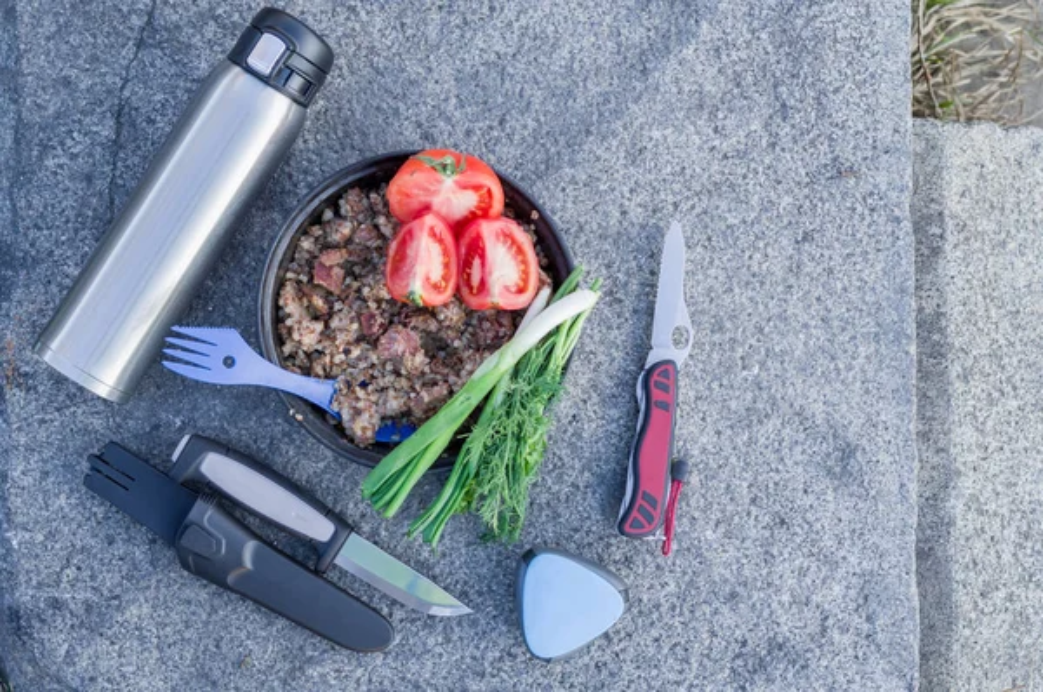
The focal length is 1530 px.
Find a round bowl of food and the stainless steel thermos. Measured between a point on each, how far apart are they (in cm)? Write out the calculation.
Round bowl of food: at (378, 315), depth ≈ 91.6 cm
Stainless steel thermos: at (188, 207), depth ≈ 91.4 cm
Offset across the image ≈ 13.0 cm
Depth offset = 91.6 - 91.4 = 0.2 cm
Distance = √(offset across the image² + depth offset²) = √(13.0² + 0.2²) = 13.0 cm
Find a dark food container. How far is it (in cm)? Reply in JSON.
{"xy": [308, 218], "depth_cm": 91.1}
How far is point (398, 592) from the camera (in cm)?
96.0
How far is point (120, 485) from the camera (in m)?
0.944
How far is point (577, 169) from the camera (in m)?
0.995
